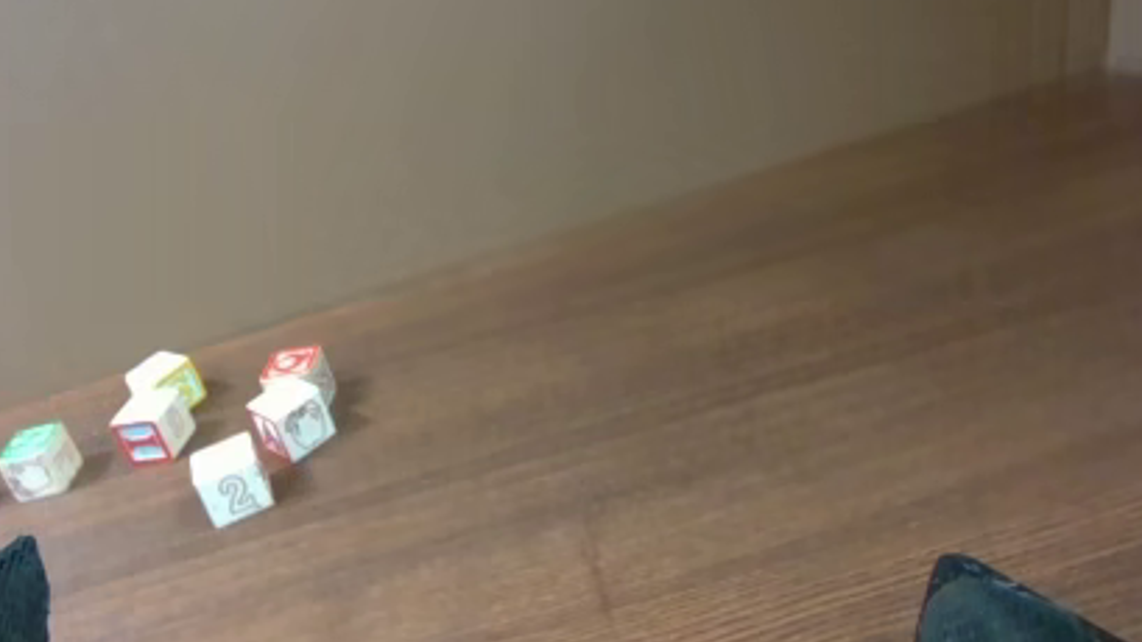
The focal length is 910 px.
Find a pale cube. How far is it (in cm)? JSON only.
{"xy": [227, 473], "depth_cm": 43.2}
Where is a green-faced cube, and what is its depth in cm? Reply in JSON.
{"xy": [40, 459], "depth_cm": 49.7}
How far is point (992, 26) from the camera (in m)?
0.645
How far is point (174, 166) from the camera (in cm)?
58.5
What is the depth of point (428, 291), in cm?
61.3
